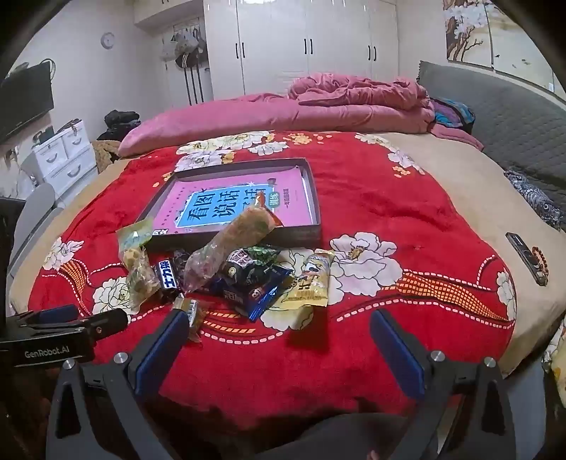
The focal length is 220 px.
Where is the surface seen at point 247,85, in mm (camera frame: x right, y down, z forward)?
(-403, -1970, 2079)

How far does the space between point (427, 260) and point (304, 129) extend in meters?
0.662

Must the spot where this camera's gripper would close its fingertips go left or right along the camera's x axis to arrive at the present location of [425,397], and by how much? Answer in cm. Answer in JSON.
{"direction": "right", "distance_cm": 4.7}

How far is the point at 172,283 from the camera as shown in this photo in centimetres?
23.7

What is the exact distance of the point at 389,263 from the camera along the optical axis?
241 mm

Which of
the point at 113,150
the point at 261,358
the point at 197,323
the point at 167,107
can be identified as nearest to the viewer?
the point at 261,358

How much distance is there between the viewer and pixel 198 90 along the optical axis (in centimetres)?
250.4

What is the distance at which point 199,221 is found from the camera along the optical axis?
1.131 ft

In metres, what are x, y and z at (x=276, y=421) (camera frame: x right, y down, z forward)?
(-0.004, 0.152, 0.146)

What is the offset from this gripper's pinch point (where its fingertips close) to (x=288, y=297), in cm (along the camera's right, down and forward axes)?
(0.5, 0.6, 5.6)

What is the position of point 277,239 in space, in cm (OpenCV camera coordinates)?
(-0.5, -1.0, 28.8)

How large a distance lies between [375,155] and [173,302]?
53.1 centimetres

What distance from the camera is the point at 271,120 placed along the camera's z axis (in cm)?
68.2

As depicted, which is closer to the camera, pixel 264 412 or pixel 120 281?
pixel 264 412

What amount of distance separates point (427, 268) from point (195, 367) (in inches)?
11.59

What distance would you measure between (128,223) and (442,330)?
0.545 metres

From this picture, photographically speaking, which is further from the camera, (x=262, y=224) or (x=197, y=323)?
(x=262, y=224)

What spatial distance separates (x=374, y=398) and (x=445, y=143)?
3.810 feet

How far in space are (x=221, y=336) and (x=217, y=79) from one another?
9.455 feet

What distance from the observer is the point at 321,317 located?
207mm

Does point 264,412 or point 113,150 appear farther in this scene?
point 113,150

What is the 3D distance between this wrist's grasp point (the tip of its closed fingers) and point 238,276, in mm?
86

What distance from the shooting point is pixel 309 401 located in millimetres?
156

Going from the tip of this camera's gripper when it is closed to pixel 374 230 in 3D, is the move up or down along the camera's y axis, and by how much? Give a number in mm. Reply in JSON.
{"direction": "up", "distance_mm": 61}

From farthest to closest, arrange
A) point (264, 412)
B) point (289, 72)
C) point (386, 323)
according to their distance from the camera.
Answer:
point (289, 72)
point (264, 412)
point (386, 323)

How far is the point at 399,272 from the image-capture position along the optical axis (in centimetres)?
23.4

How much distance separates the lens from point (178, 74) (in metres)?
2.239
